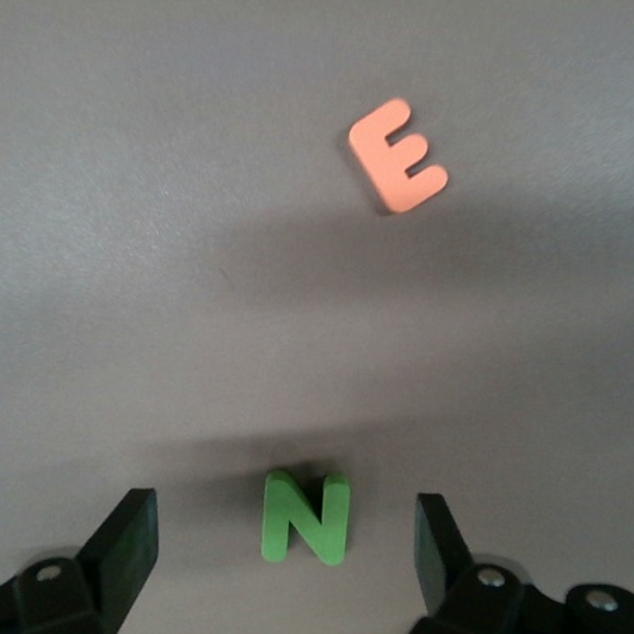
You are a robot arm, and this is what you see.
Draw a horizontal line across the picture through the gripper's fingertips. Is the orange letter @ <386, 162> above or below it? above
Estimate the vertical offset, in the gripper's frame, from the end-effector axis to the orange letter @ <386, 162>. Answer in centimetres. up 11.1
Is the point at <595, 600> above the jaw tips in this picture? no
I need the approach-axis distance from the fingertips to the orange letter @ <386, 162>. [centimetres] 1.6
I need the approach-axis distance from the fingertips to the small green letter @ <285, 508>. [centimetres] 2.3
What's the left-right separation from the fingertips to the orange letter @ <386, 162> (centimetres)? right 3.1
